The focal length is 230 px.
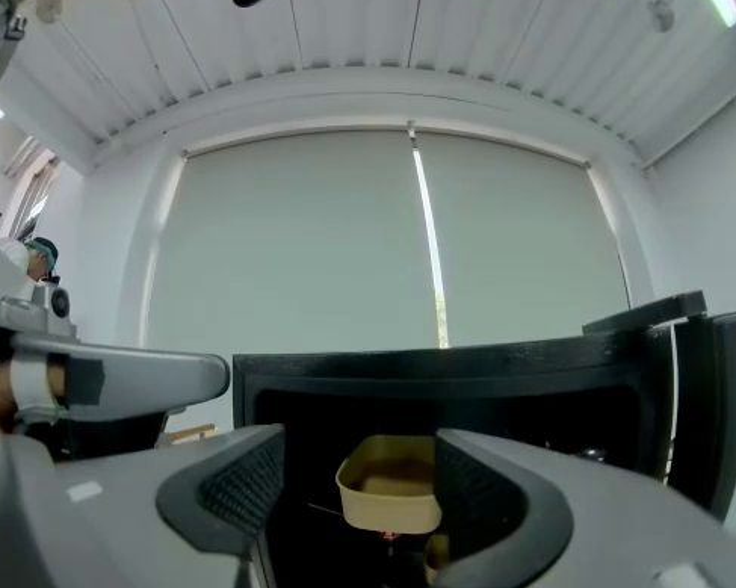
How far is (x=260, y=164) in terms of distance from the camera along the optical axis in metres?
1.362

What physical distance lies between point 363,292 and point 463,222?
73.8 centimetres

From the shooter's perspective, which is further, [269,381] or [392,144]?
[392,144]

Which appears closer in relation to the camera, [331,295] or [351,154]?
[331,295]

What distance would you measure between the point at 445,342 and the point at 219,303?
1.237 meters

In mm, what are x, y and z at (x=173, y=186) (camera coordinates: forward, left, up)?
(1307, 1429, 844)

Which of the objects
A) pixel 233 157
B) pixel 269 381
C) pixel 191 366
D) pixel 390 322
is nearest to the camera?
pixel 191 366

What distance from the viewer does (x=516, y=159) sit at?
149.2cm

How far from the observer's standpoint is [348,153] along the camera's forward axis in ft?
4.591

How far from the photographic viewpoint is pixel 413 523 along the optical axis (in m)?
0.143

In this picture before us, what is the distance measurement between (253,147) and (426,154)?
121.5cm

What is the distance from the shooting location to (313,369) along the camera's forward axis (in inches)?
7.24

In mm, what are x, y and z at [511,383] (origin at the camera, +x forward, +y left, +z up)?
(133, -97, -57)

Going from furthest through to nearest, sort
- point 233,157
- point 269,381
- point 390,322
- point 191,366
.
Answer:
point 233,157 → point 390,322 → point 269,381 → point 191,366

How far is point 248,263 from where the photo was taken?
1.184 meters

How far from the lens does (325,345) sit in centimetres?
109.9

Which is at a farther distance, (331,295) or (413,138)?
(413,138)

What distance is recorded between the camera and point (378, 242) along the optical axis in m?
1.246

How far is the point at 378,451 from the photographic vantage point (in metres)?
0.294

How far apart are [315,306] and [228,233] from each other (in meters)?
0.715

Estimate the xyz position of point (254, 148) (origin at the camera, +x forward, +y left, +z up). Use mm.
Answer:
(1400, 788, 1059)

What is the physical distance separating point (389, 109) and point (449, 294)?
51.30 inches

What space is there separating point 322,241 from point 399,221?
44.8cm
